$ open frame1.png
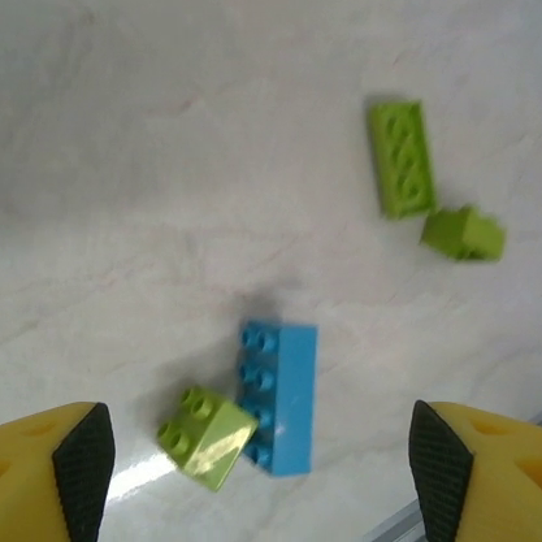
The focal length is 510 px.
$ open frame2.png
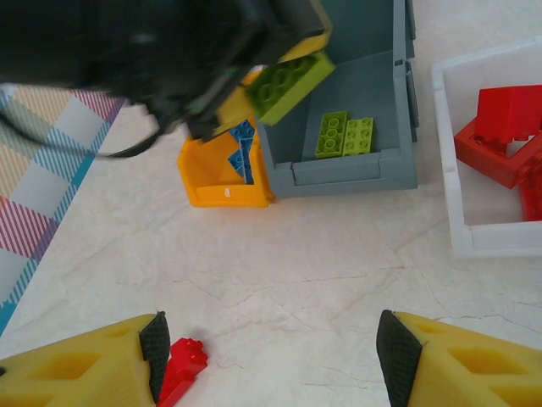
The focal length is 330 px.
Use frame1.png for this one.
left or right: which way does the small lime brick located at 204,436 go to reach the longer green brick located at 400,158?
Right.
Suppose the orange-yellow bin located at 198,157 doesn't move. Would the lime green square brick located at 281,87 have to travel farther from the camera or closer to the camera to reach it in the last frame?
Farther.
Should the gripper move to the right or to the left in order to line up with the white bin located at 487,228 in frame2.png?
Right.
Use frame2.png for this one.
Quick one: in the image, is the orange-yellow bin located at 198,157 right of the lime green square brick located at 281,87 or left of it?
Left.
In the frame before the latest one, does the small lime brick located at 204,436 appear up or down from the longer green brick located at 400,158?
Down.
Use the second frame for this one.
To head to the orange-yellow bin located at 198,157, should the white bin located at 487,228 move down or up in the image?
Up.
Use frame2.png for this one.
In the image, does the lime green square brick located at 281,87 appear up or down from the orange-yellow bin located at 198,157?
Up.
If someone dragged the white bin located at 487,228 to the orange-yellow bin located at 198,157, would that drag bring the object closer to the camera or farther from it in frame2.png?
Farther.
